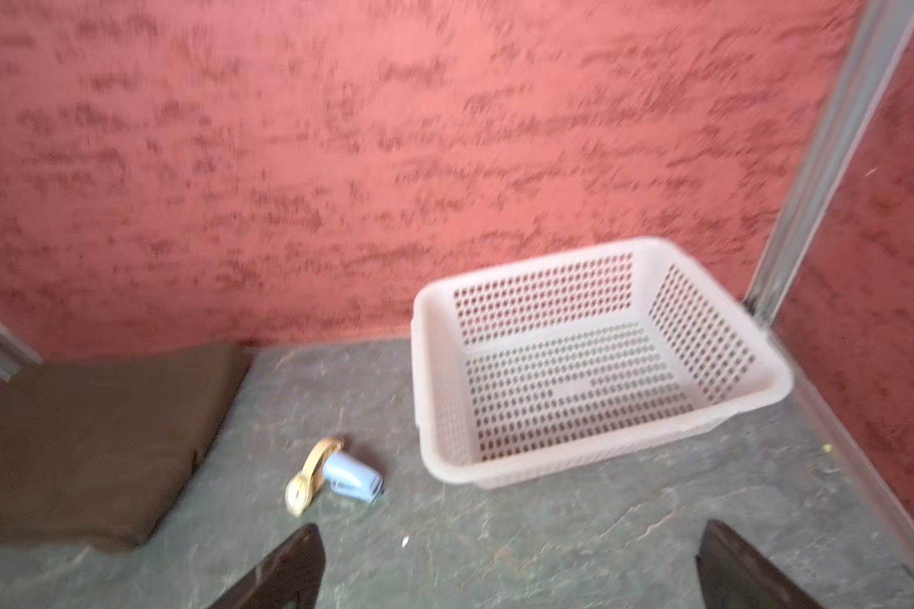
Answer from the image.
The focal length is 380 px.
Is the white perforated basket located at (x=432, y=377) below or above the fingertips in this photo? above
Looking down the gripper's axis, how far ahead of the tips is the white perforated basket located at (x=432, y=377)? 27.7 cm
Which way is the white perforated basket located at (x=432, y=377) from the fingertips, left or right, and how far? left 7.1 cm
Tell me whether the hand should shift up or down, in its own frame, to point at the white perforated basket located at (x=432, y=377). down
